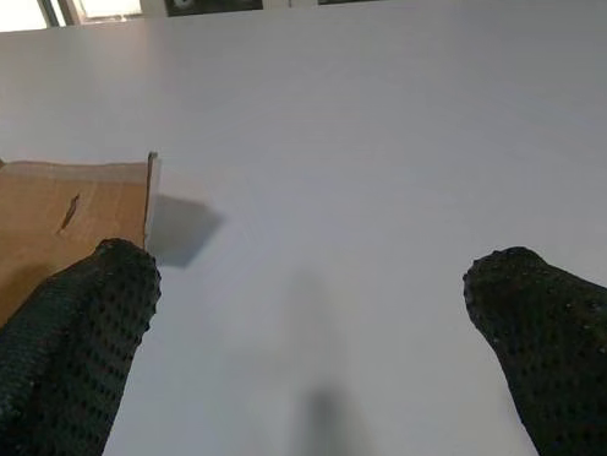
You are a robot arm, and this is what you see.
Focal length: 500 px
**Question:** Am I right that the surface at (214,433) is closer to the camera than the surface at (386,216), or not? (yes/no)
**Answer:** yes

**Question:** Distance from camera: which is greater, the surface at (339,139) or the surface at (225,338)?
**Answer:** surface at (339,139)

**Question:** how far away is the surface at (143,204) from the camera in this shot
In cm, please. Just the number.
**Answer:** 24.4

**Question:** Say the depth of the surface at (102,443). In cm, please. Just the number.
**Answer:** 7.4

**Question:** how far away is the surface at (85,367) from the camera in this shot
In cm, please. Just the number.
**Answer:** 6.9

